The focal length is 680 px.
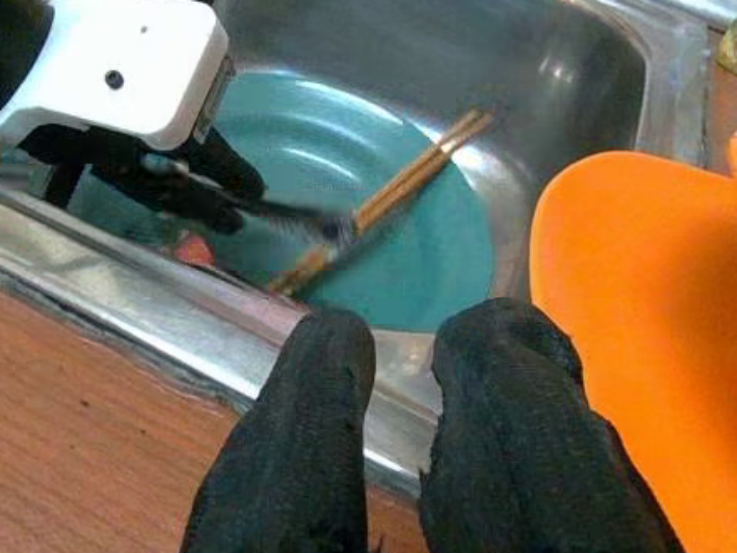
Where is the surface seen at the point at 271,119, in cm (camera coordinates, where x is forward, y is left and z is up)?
(40.0, 5.9, 9.5)

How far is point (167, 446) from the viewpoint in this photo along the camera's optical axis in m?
0.152

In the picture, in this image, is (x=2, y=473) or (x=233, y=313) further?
(x=233, y=313)

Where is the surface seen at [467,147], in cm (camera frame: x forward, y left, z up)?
(49.0, -7.1, 9.4)

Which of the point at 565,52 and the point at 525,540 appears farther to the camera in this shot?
the point at 565,52

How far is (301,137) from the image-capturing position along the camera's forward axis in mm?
406

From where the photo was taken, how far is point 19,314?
0.169 metres

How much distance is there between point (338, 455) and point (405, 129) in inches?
14.10

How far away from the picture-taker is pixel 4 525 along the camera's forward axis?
132 mm

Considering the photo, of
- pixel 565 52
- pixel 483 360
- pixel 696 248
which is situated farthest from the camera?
pixel 565 52

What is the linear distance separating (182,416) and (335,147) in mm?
275

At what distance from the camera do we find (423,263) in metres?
0.369

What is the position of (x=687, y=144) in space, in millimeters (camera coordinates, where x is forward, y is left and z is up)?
(318, -150, 62)

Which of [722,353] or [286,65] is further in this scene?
[286,65]

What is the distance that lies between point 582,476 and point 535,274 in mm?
121

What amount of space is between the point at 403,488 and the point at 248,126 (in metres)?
0.291

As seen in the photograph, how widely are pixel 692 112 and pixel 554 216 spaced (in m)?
0.190

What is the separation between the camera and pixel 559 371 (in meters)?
0.083

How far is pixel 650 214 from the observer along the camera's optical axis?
22.4cm

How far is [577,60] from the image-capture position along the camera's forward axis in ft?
1.422

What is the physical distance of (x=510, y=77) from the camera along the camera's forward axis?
0.473 meters

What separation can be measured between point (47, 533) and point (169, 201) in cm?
16.8

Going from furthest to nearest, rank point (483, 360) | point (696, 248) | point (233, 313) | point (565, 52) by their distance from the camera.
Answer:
1. point (565, 52)
2. point (696, 248)
3. point (233, 313)
4. point (483, 360)
